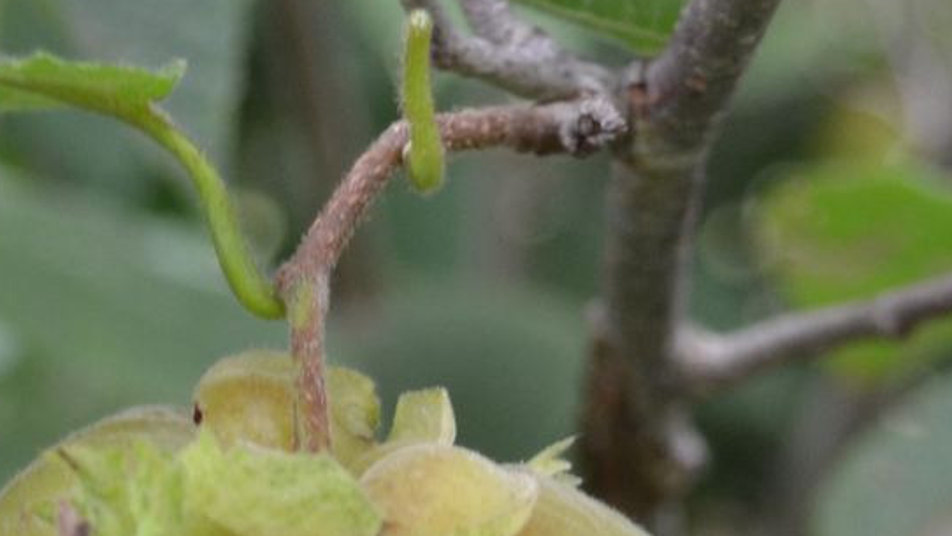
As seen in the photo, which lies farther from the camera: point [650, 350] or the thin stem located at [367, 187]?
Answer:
Point [650, 350] is further away.
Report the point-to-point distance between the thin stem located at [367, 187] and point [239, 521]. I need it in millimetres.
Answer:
Just about 19 mm.
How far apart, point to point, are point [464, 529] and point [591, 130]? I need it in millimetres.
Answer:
It's about 27 mm.
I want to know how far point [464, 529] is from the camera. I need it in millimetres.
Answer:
Roughly 125 mm from the viewpoint.
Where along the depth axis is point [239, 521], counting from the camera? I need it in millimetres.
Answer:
Maybe 124 mm.
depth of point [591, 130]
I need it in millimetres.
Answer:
Point [591, 130] sits about 138 mm away.
